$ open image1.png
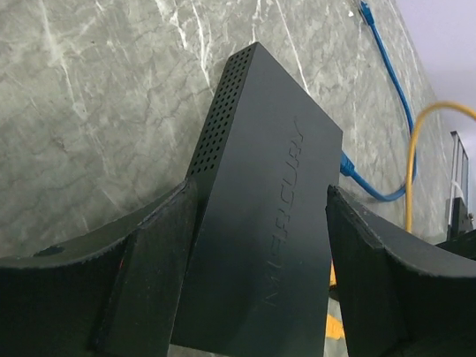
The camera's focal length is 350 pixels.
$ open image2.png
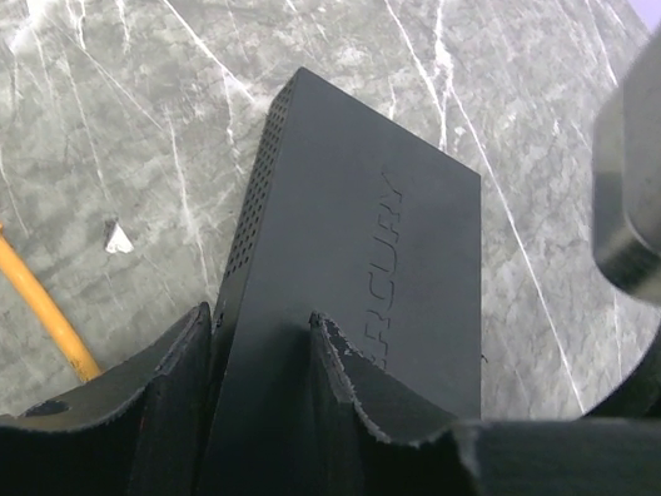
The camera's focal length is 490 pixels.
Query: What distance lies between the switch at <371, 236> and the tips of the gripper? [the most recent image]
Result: ~53 millimetres
